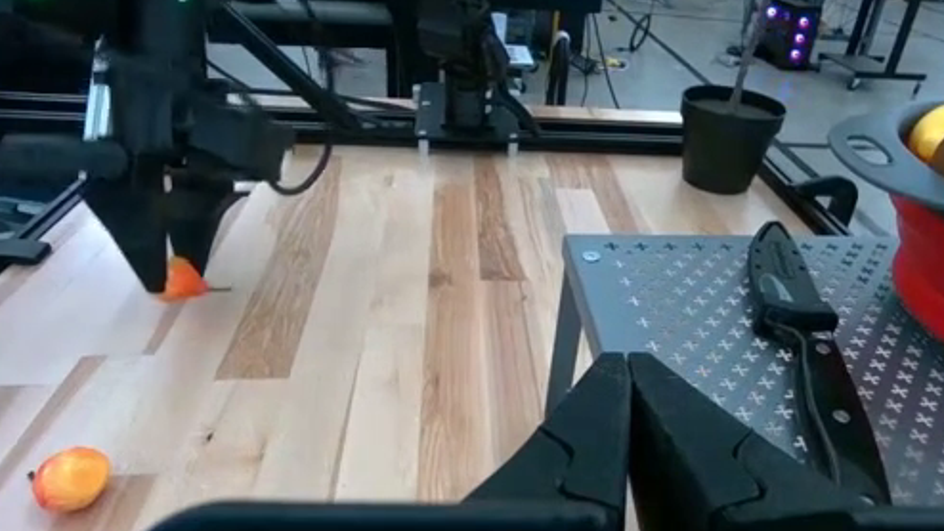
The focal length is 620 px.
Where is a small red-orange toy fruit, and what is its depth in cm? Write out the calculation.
Position in the image: (67, 478)
Edge pixels: (61, 451), (83, 506)
Size in the image = √((83 − 61)² + (506 − 451)²) = 59 px
Physical size ≈ 3.0 cm
Depth = focal length × physical size ÷ size in the image = 620 × 3.0 ÷ 59 = 31.5 cm
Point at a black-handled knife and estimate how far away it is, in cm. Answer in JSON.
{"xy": [793, 316], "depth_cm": 26.5}
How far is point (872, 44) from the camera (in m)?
4.903
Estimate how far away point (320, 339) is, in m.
0.443
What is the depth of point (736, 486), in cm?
6.1
